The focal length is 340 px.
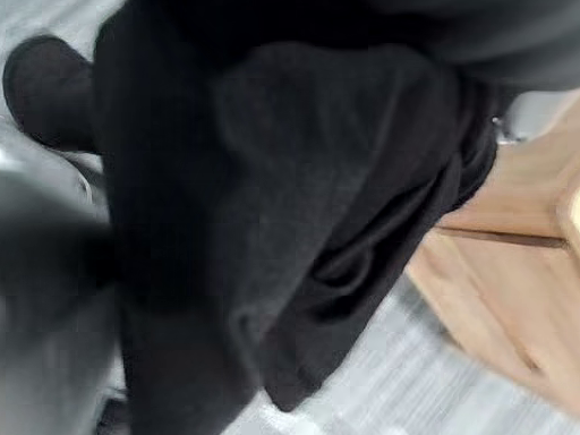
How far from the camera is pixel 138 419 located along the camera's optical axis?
0.209ft

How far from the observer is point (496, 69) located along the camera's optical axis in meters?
0.064

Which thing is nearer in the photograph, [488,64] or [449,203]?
[488,64]

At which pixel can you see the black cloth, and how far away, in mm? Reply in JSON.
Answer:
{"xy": [272, 216], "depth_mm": 59}

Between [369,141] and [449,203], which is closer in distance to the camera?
[369,141]

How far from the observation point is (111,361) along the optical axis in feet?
0.208

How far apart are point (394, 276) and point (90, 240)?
72 millimetres

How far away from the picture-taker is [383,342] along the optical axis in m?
0.723

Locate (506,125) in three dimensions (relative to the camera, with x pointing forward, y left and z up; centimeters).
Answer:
(8.7, -5.7, 2.4)

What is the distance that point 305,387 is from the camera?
0.331ft

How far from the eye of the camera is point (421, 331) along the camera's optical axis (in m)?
0.743

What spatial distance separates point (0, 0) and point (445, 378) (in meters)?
1.061

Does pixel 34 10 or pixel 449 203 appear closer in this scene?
pixel 449 203

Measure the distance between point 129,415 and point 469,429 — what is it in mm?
983

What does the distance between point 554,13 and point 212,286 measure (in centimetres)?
7.2

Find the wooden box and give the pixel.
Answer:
(568, 238)

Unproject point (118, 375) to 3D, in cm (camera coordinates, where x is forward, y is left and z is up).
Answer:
(6.5, 3.1, -2.9)

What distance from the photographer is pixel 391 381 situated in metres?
0.738

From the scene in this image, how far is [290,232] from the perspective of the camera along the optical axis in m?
0.061
